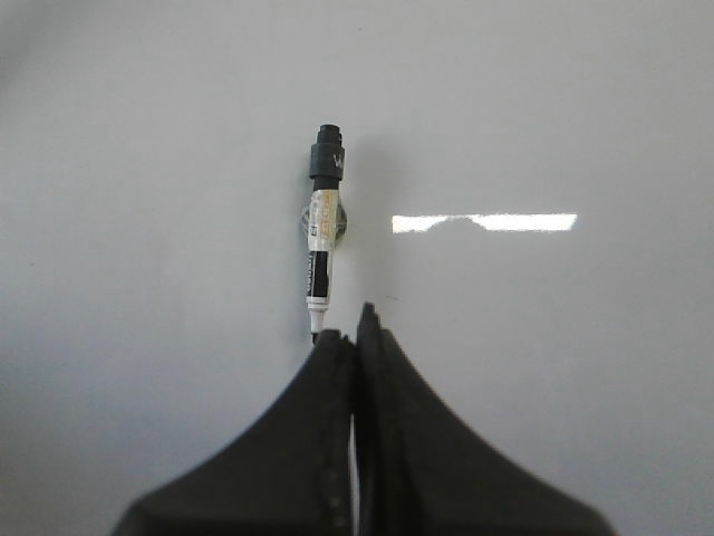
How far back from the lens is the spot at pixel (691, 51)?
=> 36.5cm
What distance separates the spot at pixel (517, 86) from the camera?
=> 36.6cm
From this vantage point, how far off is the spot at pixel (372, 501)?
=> 9.0cm
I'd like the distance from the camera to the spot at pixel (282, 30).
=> 36.9cm
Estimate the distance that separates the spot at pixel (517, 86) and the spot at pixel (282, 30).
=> 16.1cm
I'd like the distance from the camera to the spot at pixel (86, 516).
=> 35.9cm
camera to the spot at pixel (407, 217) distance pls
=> 36.3cm
